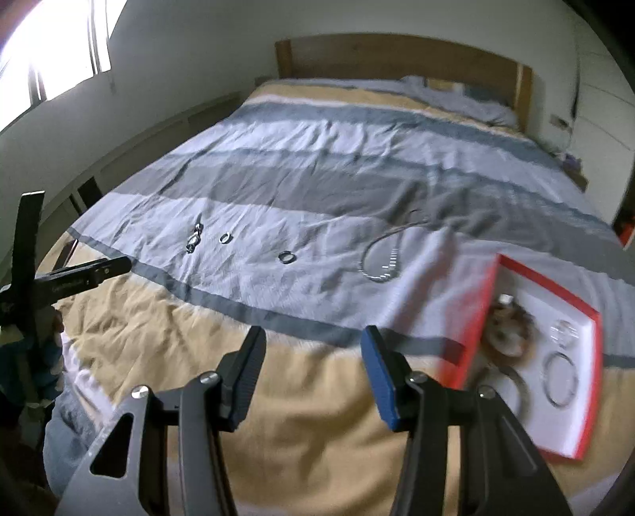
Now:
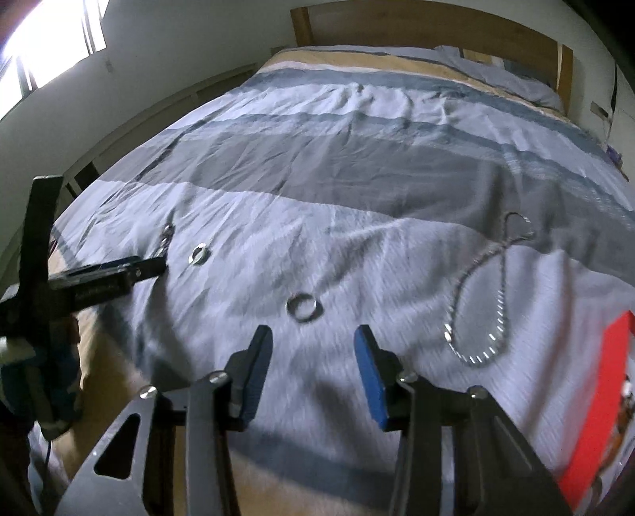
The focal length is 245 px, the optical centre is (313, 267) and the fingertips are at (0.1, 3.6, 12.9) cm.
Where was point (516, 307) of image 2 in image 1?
[405, 256]
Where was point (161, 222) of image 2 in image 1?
[192, 222]
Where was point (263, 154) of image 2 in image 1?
[258, 181]
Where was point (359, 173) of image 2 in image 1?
[319, 193]
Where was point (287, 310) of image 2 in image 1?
[278, 258]
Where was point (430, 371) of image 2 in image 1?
[347, 280]
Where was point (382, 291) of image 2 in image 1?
[326, 249]
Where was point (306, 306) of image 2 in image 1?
[288, 256]
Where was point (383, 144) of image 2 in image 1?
[336, 174]
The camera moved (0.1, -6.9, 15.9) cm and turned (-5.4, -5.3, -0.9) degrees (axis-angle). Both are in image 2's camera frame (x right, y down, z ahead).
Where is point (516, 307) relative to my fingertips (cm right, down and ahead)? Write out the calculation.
In image 1: (405, 256)
Lens distortion: too large to triangulate
Estimated depth ≈ 12.9 cm
Right of the camera ≈ 14.6 cm
Down from the camera ≈ 2.9 cm
From the fingertips = (right, down, depth) - fingertips = (14.6, 2.9, 12.9) - (0.1, 3.6, 12.9) = (14.5, -0.7, 0.0) cm
Between the fingers? no
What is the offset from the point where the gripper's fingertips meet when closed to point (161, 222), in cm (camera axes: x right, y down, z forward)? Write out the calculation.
In image 1: (192, 222)
Lens distortion: too large to triangulate
Estimated depth ≈ 25.1 cm
Right of the camera ≈ -18.5 cm
Down from the camera ≈ -5.5 cm
From the fingertips = (right, down, depth) - fingertips = (-18.5, -5.5, 25.1) - (0.1, 3.6, 12.9) = (-18.6, -9.1, 12.2) cm
Between the fingers? no
